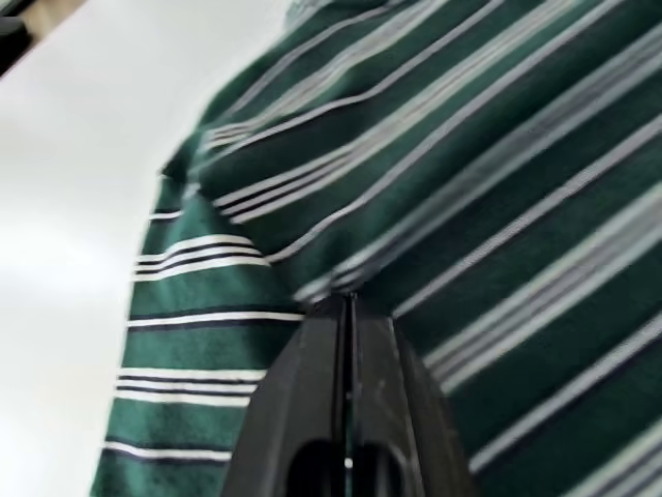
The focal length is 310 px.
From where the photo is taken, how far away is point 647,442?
0.283ft

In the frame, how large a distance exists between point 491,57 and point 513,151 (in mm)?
40

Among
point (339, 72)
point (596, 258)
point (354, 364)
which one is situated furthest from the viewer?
point (339, 72)

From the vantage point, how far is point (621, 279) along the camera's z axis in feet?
0.296

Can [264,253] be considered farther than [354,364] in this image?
Yes

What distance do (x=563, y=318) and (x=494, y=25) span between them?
0.107 metres

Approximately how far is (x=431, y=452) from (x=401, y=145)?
0.091 m

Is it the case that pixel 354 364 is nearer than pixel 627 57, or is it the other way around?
pixel 354 364

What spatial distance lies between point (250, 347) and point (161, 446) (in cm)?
3.7

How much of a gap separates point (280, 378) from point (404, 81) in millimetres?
115

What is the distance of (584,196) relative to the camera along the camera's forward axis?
9.5cm

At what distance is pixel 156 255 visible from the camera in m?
0.117

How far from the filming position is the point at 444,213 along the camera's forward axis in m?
0.098

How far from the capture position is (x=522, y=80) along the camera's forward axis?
0.104 metres

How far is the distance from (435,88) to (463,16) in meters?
0.037

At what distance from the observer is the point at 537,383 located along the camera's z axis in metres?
0.088

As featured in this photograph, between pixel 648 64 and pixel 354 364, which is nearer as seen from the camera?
pixel 354 364

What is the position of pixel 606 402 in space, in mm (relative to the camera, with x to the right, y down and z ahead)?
(75, 37, 87)

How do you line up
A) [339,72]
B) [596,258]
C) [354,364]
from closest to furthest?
[354,364] → [596,258] → [339,72]

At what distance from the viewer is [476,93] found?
0.346 ft

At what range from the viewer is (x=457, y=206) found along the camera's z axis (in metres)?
0.098

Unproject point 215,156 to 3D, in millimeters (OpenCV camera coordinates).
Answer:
(-47, -43, 120)

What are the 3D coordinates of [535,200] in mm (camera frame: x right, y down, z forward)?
(60, -21, 95)
